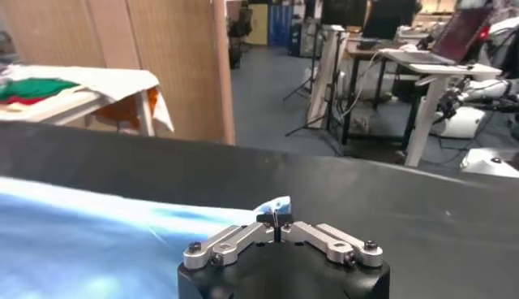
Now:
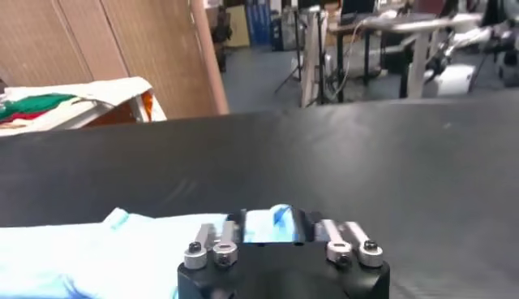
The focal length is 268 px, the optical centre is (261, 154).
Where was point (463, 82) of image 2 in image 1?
[471, 124]
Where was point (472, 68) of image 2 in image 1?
[482, 112]
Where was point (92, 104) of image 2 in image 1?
[94, 96]
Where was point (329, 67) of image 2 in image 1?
[341, 84]
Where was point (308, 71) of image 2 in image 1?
[319, 86]
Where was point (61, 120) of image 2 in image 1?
[58, 110]
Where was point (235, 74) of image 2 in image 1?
[248, 73]
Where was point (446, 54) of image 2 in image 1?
[459, 98]
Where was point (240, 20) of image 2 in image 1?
[261, 18]
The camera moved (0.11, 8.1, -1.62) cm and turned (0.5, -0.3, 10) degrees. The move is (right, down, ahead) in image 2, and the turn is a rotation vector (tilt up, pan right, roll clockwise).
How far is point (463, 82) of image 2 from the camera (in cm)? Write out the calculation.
Match in image 1: (471, 124)
Lens distortion: small
Corrected for the turn = (471, 124) rotated by (-0.5, 0.3, -10) degrees = (465, 90)
Shift in y = 90 − 82 = 8 px, too small to triangulate
Depth by eye ≈ 226.2 cm
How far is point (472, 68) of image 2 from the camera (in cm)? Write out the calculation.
Match in image 1: (482, 112)
Lens distortion: small
Corrected for the turn = (482, 112) rotated by (-0.5, 0.3, -10) degrees = (473, 76)
Shift in y = 76 − 68 = 8 px, too small to triangulate
Depth by eye ≈ 225.0 cm
